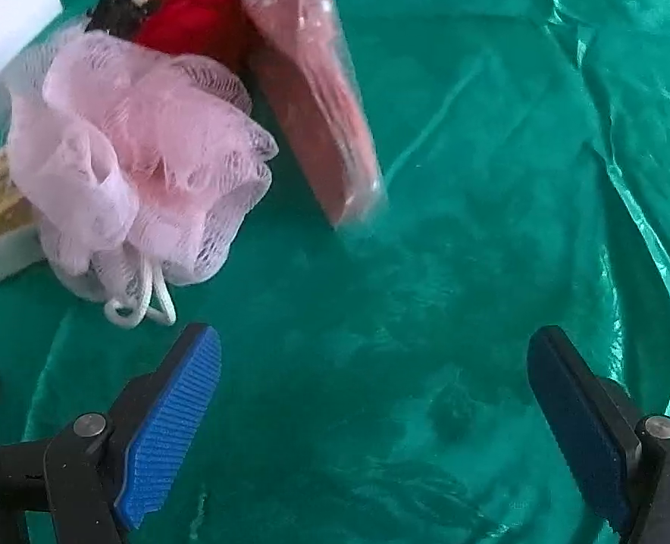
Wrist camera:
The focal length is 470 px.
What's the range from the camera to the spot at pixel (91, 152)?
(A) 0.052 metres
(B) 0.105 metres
B
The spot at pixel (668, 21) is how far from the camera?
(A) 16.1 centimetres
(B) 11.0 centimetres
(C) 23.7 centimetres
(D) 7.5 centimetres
C
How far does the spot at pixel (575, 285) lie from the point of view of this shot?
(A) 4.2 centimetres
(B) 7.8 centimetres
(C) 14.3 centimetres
C
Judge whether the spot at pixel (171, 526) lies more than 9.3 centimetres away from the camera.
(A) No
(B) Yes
B
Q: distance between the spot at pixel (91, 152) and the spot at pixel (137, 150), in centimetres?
1.6 centimetres
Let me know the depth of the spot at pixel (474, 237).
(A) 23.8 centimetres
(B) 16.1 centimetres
B
